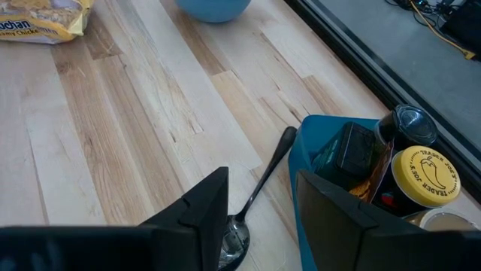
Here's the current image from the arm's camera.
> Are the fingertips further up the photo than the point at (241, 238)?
yes
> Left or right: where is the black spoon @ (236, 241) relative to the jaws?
left
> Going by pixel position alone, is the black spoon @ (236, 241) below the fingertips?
yes
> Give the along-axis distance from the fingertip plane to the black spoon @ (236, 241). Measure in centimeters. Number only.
8
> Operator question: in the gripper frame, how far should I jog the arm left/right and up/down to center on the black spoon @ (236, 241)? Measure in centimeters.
left by 1; down by 12
